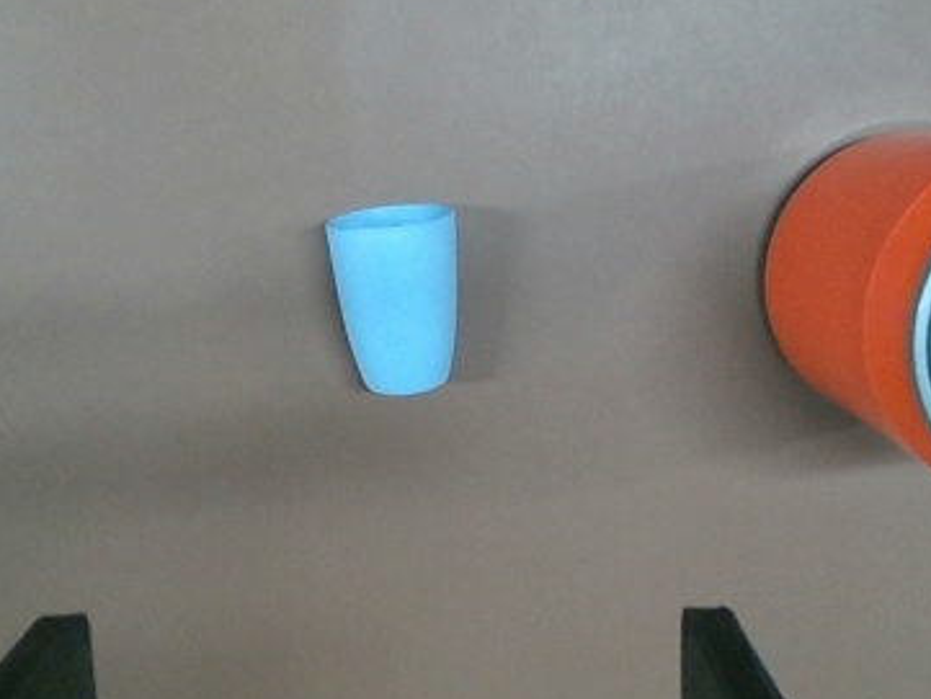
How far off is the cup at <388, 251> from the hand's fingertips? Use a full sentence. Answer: The cup at <388, 251> sits 0.413 m from the gripper's fingertips.
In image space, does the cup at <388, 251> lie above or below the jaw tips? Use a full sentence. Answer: In the picture, the cup at <388, 251> is above the jaw tips.
